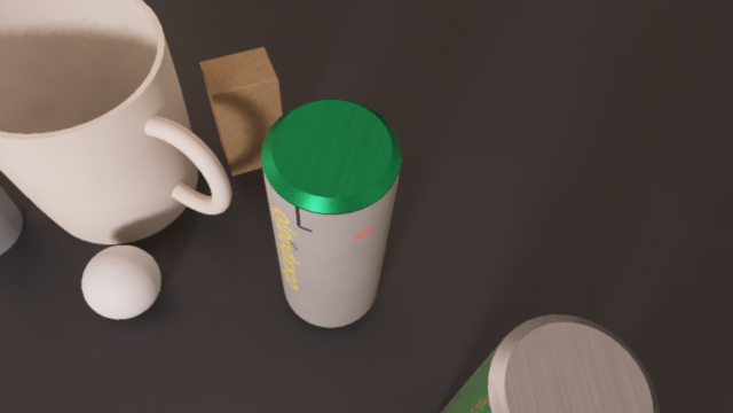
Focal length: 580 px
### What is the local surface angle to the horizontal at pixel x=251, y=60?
Around 0°.

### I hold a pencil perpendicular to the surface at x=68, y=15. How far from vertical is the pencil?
Around 89°.

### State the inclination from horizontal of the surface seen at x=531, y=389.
Around 0°.

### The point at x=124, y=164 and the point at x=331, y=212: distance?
Around 127 millimetres.

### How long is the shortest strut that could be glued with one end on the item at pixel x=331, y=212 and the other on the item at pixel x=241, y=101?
Around 64 millimetres.

